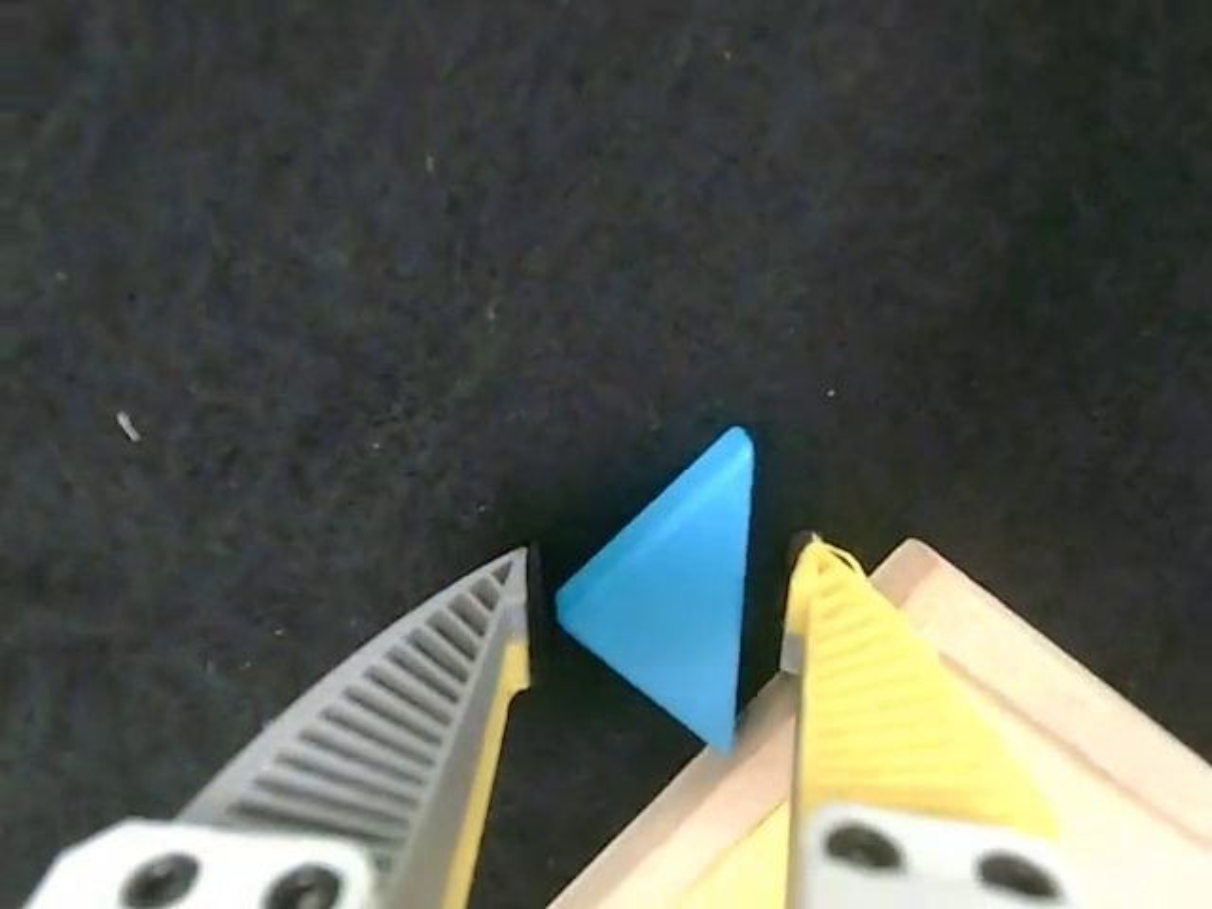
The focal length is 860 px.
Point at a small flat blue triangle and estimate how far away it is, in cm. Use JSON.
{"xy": [667, 603], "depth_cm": 10.8}
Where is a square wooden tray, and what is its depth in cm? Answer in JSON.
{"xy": [985, 654], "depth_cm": 12.0}
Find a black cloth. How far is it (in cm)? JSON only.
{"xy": [285, 228], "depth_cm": 9.4}
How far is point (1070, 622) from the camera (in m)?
0.122
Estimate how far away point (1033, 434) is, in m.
0.111
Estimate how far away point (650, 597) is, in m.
0.108
